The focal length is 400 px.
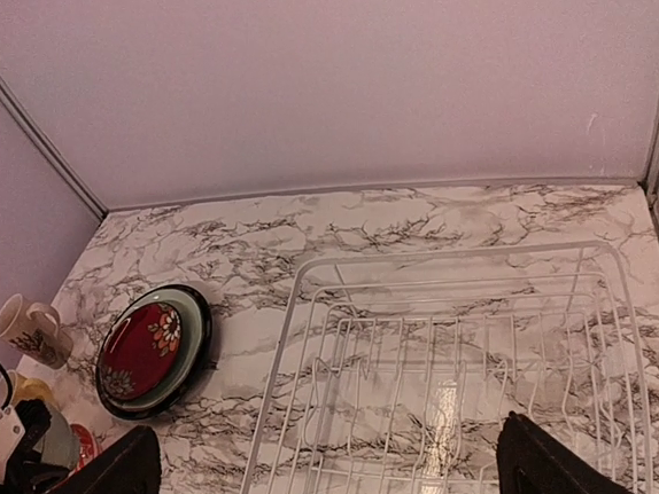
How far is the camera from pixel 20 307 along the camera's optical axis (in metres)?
0.517

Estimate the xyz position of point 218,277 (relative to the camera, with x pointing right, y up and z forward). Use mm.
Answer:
(-172, -48, 600)

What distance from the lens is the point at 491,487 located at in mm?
297

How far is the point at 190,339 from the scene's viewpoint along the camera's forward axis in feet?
1.613

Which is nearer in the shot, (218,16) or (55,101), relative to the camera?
(218,16)

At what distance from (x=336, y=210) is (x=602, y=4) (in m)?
0.470

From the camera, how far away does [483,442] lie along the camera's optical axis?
1.075 feet

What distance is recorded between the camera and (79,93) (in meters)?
0.634

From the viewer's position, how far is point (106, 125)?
69.2 cm

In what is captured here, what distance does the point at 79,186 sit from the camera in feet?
2.883

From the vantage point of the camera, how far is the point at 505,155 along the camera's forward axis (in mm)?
517

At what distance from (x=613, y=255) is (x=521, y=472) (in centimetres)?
43.5

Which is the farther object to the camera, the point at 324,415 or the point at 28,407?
the point at 324,415

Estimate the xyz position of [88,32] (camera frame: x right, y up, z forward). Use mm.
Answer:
(-405, 366, 516)

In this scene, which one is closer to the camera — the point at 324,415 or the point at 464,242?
the point at 324,415

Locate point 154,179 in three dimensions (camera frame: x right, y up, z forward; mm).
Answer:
(-375, 146, 786)

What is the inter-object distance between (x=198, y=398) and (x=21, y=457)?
240 millimetres

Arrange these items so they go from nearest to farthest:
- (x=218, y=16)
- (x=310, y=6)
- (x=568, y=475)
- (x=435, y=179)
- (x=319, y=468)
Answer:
(x=568, y=475) → (x=319, y=468) → (x=310, y=6) → (x=218, y=16) → (x=435, y=179)

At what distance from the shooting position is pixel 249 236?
63.9 cm

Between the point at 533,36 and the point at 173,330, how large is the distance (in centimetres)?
59.9

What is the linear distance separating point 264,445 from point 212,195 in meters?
0.526

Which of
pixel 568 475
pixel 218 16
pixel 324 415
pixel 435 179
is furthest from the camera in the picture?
pixel 435 179

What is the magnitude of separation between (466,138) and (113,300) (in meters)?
0.663
